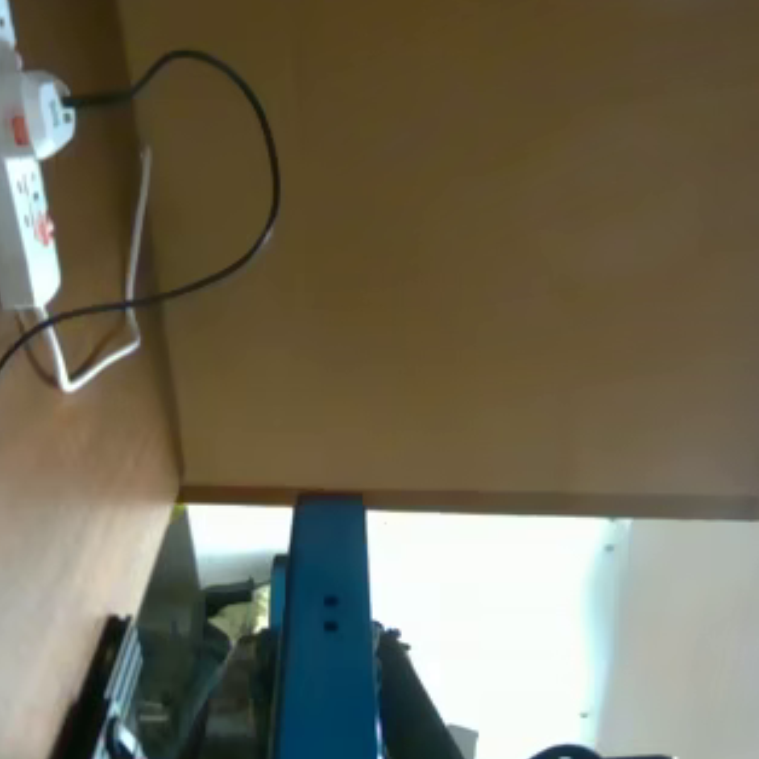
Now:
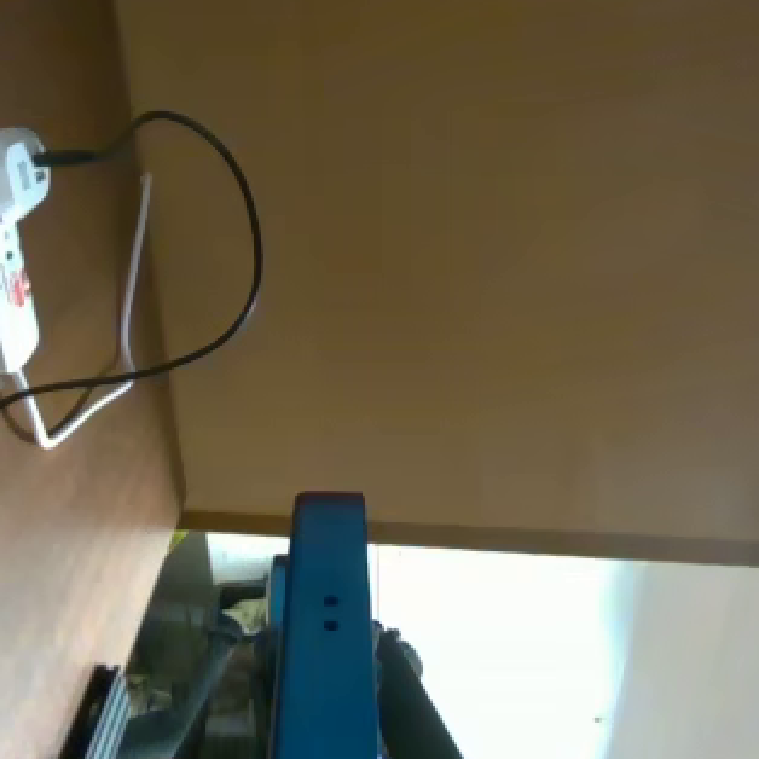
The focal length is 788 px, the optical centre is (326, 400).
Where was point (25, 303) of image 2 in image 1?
[49, 244]
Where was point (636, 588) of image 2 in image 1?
[618, 577]
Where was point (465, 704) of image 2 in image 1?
[452, 704]
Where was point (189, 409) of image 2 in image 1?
[187, 389]
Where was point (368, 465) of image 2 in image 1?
[360, 443]
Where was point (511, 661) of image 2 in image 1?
[497, 658]
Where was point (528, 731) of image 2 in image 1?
[515, 728]
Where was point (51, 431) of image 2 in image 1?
[72, 375]
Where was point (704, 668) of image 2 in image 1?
[686, 658]
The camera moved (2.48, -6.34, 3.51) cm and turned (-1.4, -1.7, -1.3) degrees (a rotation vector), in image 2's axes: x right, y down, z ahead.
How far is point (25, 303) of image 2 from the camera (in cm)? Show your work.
Match in image 1: (49, 244)
Lens distortion: small
With the camera's turn undone = (49, 244) rotated by (1.4, 1.7, 1.3) degrees = (77, 220)
Shift in y = 220 − 303 = -83 px
Pixels from centre = 220 − 400 = -180 px
Depth = (focal length × move down − pixels from centre × move ahead) / shift = (788 × (-6.34) − (-180) × 3.51) / (-83) = (-4995.92 − (-631.8)) / (-83) = -4364.12 / (-83) = 52.6 cm
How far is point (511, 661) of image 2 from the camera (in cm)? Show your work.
Match in image 1: (497, 658)
Lens distortion: small
With the camera's turn undone = (497, 658) rotated by (1.4, 1.7, 1.3) degrees = (515, 643)
Shift in y = 643 − 661 = -18 px
Pixels from centre = 643 − 400 = 243 px
Depth = (focal length × move down − pixels from centre × move ahead) / shift = (788 × (-6.34) − 243 × 3.51) / (-18) = (-4995.92 − 852.93) / (-18) = -5848.85 / (-18) = 324.9 cm
